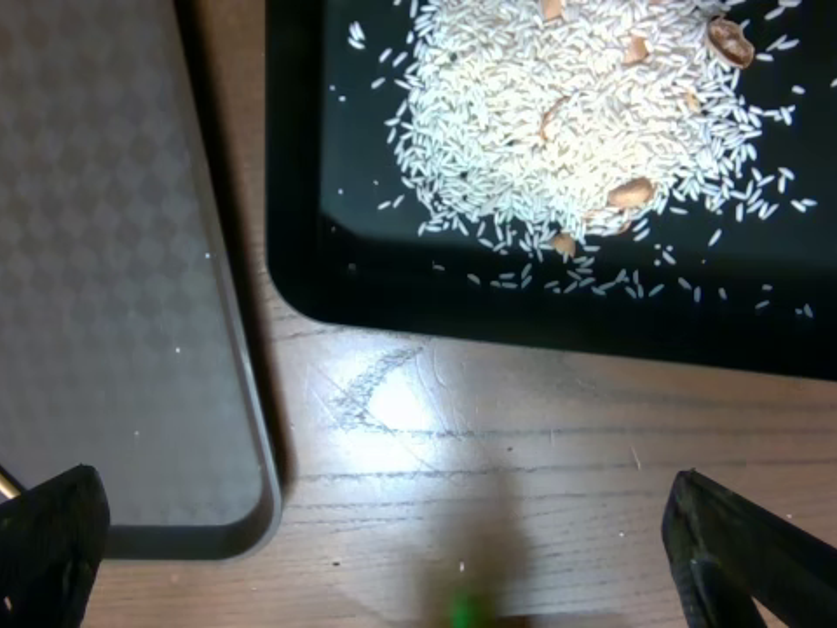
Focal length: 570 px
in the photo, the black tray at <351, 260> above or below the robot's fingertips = above
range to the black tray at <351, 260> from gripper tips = 16 cm
